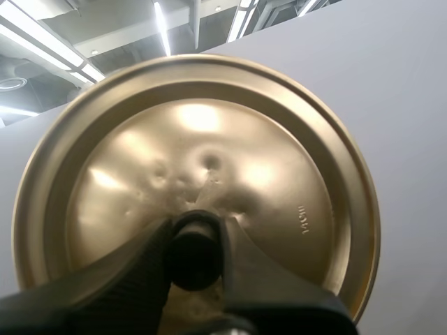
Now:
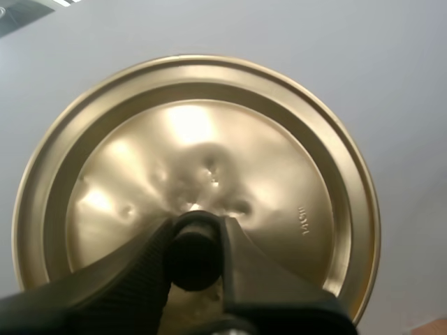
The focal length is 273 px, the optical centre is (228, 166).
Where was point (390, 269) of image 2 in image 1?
out of view
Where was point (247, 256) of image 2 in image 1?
on the gripper
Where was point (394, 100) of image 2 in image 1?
[387, 189]
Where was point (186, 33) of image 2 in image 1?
hidden
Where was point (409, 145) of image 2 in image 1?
[406, 234]
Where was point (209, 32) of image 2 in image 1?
hidden
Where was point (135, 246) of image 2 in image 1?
on the gripper
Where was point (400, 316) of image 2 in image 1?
out of view
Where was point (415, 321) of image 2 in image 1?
out of view
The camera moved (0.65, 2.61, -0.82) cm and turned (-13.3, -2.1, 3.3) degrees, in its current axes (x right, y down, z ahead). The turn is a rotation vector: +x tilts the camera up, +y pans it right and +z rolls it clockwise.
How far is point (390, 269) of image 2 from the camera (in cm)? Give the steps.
Match in image 1: out of view, so can't triangulate
Depth ≈ 50.6 cm
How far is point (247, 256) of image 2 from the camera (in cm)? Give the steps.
Match in image 1: it moves with the camera, so can't triangulate
Depth ≈ 8.3 cm
